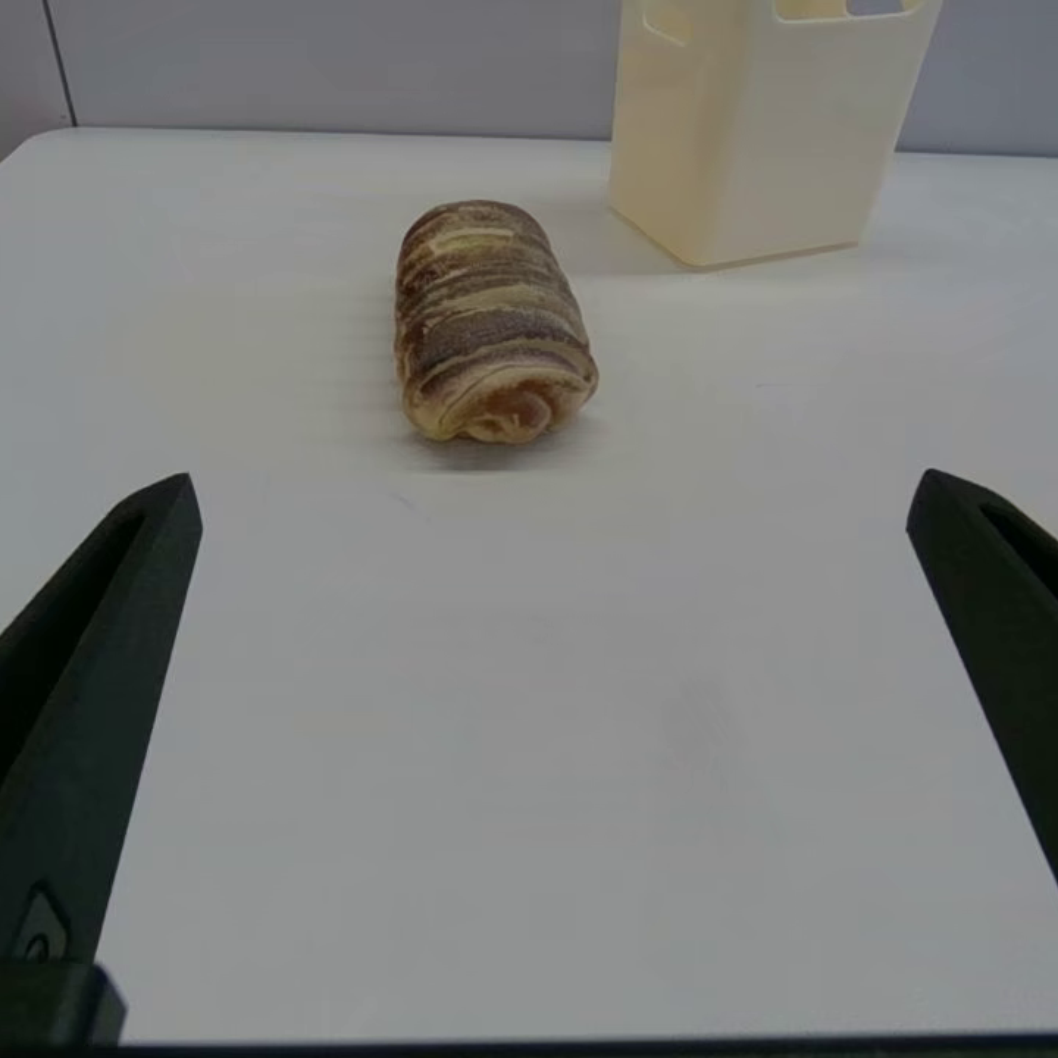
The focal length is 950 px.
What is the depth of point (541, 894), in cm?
21.2
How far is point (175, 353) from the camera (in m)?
0.386
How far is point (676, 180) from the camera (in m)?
0.438
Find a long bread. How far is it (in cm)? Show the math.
Location: (491, 324)
Opposite edges: (394, 322), (584, 322)
Apparent span = 584 - 394 = 190 px
True span ≈ 6.9 cm
Distance = focal length · true span / apparent span = 950 · 6.9 / 190 = 34.5 cm
